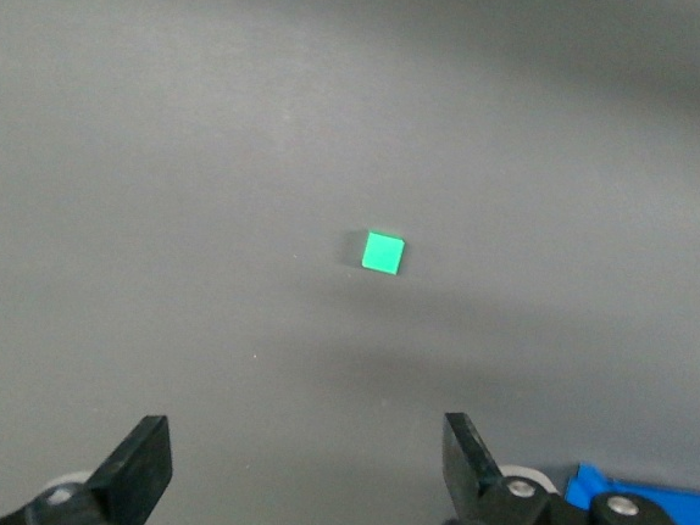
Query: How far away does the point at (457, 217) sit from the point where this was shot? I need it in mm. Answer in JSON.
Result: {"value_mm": 507}
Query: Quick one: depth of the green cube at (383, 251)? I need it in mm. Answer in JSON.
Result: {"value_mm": 500}
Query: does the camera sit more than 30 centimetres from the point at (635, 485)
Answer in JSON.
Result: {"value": true}
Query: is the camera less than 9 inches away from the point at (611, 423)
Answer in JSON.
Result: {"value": false}
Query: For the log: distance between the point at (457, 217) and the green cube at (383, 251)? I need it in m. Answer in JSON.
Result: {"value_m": 0.088}
